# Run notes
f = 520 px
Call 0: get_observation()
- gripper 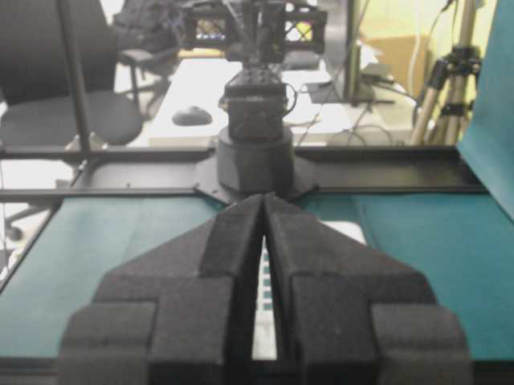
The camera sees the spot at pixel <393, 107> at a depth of 147.1 cm.
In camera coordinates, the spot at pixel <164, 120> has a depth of 123.4 cm.
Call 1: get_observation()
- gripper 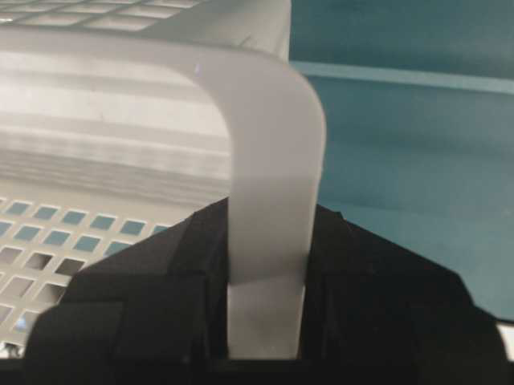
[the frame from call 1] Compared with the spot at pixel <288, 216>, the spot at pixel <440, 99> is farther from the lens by 38.5 cm.
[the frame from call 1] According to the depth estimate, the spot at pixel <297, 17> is 48.8 cm from the camera.
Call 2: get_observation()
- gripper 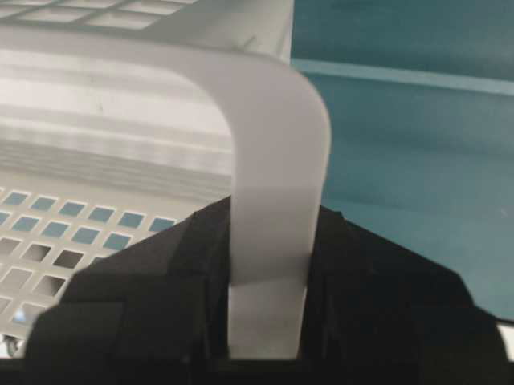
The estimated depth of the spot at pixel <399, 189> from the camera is 57.3 cm.
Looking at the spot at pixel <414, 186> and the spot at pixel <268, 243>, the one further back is the spot at pixel <414, 186>.
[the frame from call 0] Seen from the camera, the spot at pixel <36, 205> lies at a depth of 79.3 cm.
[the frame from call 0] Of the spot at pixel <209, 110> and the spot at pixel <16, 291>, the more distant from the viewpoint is the spot at pixel <209, 110>.
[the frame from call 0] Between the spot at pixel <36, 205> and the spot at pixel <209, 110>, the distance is 56.6 cm.
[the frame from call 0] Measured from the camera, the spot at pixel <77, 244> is 69.3 cm away.
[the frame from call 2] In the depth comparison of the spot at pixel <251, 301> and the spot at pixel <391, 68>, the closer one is the spot at pixel <251, 301>.
